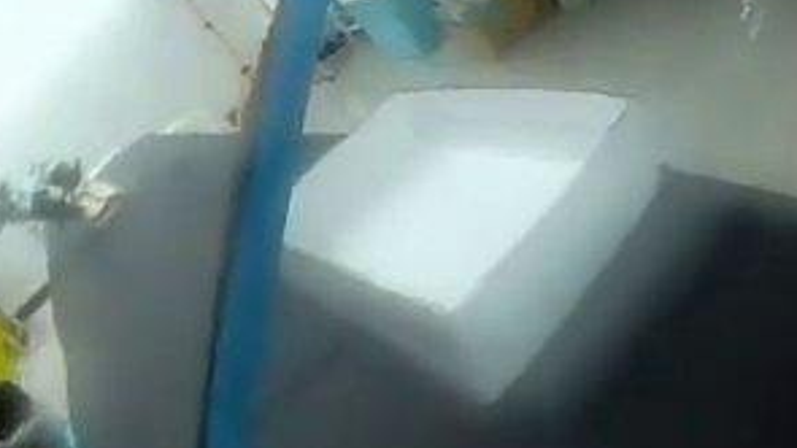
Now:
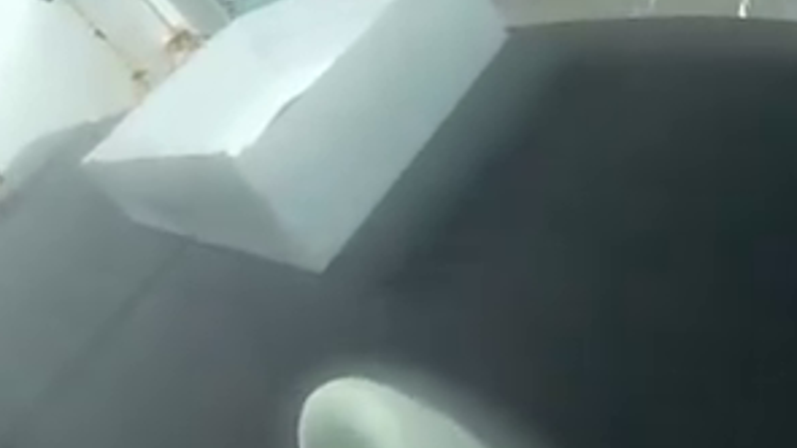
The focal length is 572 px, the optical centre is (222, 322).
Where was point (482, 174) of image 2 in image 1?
[632, 343]
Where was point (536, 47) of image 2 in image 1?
[686, 194]
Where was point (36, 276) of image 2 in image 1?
[180, 312]
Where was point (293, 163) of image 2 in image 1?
[488, 319]
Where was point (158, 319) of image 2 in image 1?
[332, 408]
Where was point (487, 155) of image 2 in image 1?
[638, 324]
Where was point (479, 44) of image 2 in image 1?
[639, 195]
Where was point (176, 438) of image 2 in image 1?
out of view
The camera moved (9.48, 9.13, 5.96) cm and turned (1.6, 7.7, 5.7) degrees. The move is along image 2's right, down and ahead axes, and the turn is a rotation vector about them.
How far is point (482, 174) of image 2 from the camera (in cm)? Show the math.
In image 1: (632, 343)
Lens distortion: too large to triangulate
Depth by eye ~ 32.4 cm
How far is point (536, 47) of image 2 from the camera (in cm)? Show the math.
In image 1: (686, 194)
Lens distortion: too large to triangulate
Depth by eye ~ 36.9 cm
